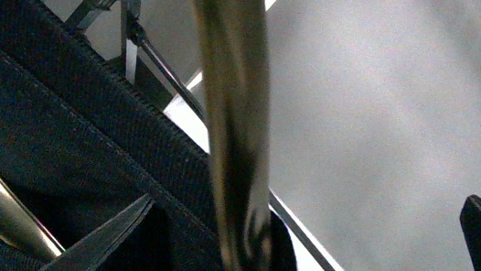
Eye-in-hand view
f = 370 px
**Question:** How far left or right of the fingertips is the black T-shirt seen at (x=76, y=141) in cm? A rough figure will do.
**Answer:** 6 left

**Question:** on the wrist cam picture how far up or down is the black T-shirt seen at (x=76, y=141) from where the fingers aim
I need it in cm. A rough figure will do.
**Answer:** 2 up

